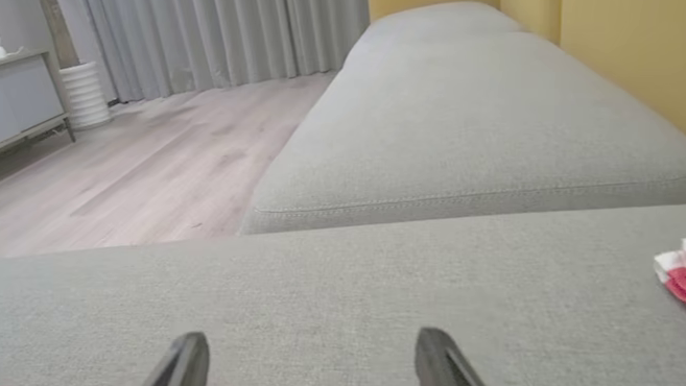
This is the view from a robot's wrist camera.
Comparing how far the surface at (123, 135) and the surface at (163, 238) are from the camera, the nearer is the surface at (163, 238).
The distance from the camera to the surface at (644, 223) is 15 inches.
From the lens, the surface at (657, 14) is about 33 inches away.
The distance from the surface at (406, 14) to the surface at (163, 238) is 61 inches.
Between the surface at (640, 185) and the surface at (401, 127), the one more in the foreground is the surface at (640, 185).
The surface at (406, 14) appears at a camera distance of 97 inches.
